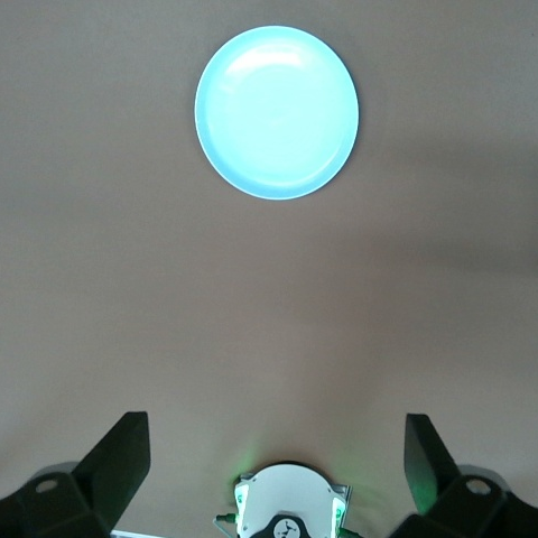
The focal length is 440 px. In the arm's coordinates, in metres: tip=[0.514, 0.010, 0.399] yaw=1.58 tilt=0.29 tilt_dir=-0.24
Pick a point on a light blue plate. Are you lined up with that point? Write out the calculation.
Light blue plate: at (276, 98)
Where the gripper would land: (317, 207)
Gap right in the image ≈ -0.046 m
Gap up in the image ≈ 0.128 m
Image right, in the arm's axes = (cos(yaw), sin(yaw)) = (cos(1.58), sin(1.58)) = (-0.009, 1.000)
Image up, in the arm's axes = (-sin(yaw), cos(yaw)) = (-1.000, -0.009)
Move = gap right × image right + gap up × image up = -0.046 × (-0.009, 1.000) + 0.128 × (-1.000, -0.009) = (-0.128, -0.047) m
Target = tip + move = (0.514, 0.010) + (-0.128, -0.047) = (0.386, -0.037) m
Length of the move = √((-0.128)² + (-0.047)²) = 0.136 m
Lined up (within 0.02 m)? 0.136 ≥ 0.02, so no
